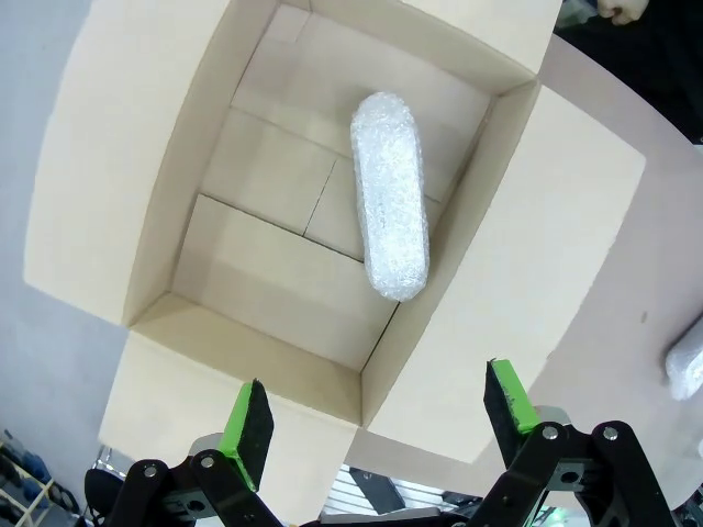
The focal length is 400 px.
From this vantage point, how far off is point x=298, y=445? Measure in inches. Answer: 13.9 inches.
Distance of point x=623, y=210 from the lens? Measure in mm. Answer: 286 millimeters.
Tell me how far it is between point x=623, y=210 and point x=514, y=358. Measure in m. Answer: 0.164 meters.
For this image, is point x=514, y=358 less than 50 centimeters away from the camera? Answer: Yes.
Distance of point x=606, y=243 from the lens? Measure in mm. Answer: 295 millimeters.
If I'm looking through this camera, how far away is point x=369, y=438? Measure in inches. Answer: 19.4 inches.
